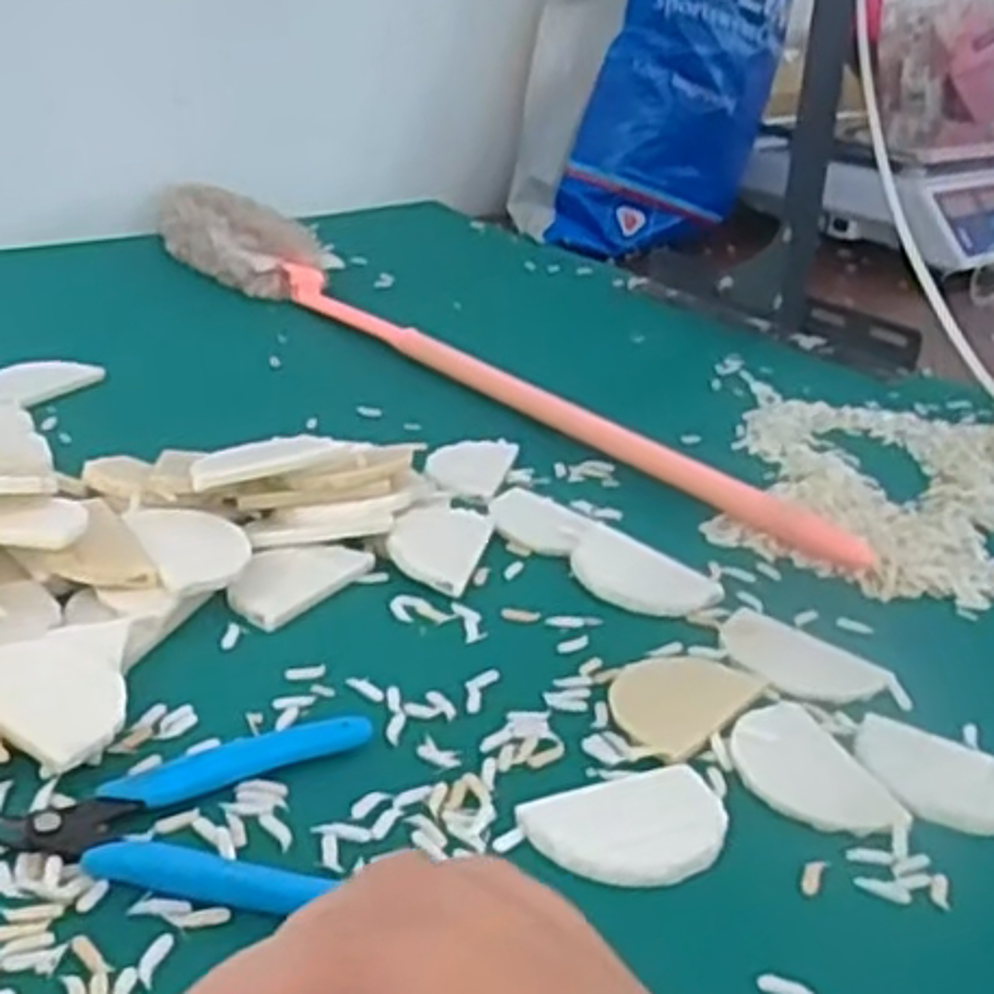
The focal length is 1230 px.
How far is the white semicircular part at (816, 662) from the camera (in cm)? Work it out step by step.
Edges: (721, 625), (879, 694)
Actual span ~ 7.0 cm
Span in pixels = sqrt((879 - 721)**2 + (694 - 625)**2) = 172 px
Depth = focal length * actual span / span in pixels = 1230 * 7.0 / 172 = 50.1 cm
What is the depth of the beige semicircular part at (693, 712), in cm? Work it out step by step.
Edges: (607, 691), (763, 690)
Actual span ~ 6.0 cm
Span in pixels = sqrt((763 - 607)**2 + (691 - 690)**2) = 156 px
Depth = focal length * actual span / span in pixels = 1230 * 6.0 / 156 = 47.3 cm
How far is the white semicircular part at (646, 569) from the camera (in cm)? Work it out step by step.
Edges: (580, 534), (715, 604)
Actual span ~ 6.9 cm
Span in pixels = sqrt((715 - 580)**2 + (604 - 534)**2) = 152 px
Depth = focal length * actual span / span in pixels = 1230 * 6.9 / 152 = 55.8 cm
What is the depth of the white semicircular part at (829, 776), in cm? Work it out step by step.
Edges: (767, 705), (901, 836)
Actual span ~ 6.5 cm
Span in pixels = sqrt((901 - 767)**2 + (836 - 705)**2) = 187 px
Depth = focal length * actual span / span in pixels = 1230 * 6.5 / 187 = 42.8 cm
